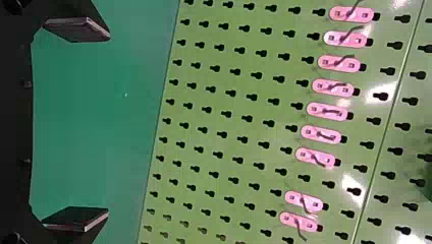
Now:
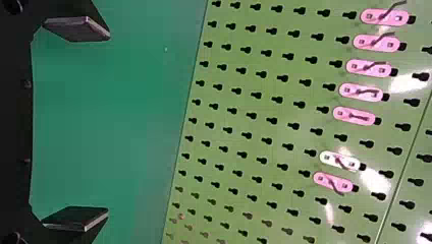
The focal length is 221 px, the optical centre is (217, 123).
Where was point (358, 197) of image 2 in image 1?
[322, 239]
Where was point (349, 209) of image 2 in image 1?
out of view
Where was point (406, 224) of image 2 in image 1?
out of view
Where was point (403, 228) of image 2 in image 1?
out of view
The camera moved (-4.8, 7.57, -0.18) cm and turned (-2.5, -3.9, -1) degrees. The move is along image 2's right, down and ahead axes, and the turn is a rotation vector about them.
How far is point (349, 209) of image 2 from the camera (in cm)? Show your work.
In image 1: out of view, so can't triangulate
Estimated depth ≈ 51.1 cm
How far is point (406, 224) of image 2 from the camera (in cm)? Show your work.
In image 1: out of view, so can't triangulate
Estimated depth ≈ 46.4 cm
